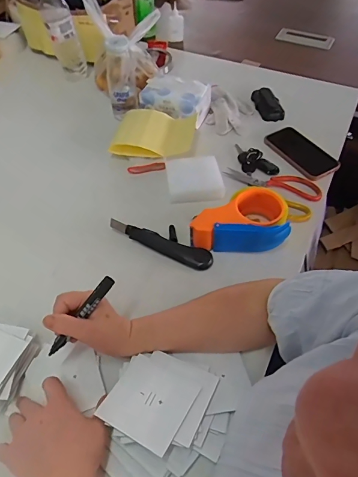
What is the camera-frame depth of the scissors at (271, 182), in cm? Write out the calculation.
Opposite edges: (224, 171), (322, 195)
True size parallel to the image plane ~ 19.3 cm
Apparent size = sqrt((322 - 224)**2 + (195 - 171)**2) = 101 px
Focal length ~ 380 px
Depth = focal length * true size / apparent size = 380 * 19.3 / 101 = 72.6 cm
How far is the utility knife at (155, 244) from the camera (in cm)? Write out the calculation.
Opposite edges: (110, 218), (209, 268)
True size parallel to the image plane ~ 18.6 cm
Apparent size = sqrt((209 - 110)**2 + (268 - 218)**2) = 111 px
Depth = focal length * true size / apparent size = 380 * 18.6 / 111 = 63.7 cm
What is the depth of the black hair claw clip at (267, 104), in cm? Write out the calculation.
Opposite edges: (259, 89), (276, 122)
True size parallel to the image plane ~ 8.6 cm
Apparent size = sqrt((276 - 259)**2 + (122 - 89)**2) = 37 px
Depth = focal length * true size / apparent size = 380 * 8.6 / 37 = 88.3 cm
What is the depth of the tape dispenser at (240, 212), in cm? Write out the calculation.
Opposite edges: (189, 224), (290, 224)
True size parallel to the image plane ~ 16.8 cm
Apparent size = 290 - 189 = 101 px
Depth = focal length * true size / apparent size = 380 * 16.8 / 101 = 63.2 cm
